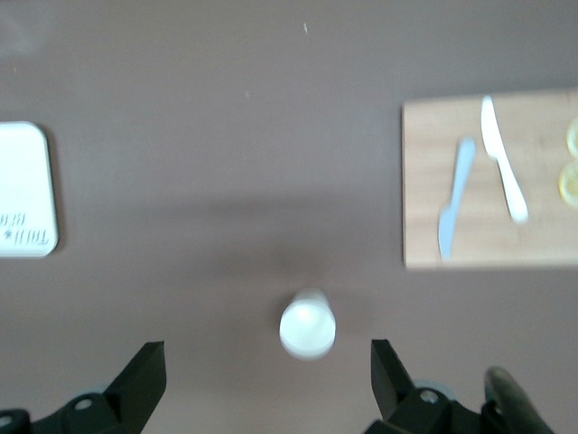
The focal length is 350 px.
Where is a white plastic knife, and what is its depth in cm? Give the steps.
Pixel: (490, 131)
Edges: (482, 104), (521, 223)
Size in pixels = √((521 - 482)² + (223 - 104)²) = 125 px
Physical size ≈ 17.8 cm
Distance from the camera = focal length · physical size / size in pixels = 350 · 17.8 / 125 = 49.8 cm
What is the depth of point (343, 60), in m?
0.505
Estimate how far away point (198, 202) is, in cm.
55.6
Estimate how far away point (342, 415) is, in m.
0.578
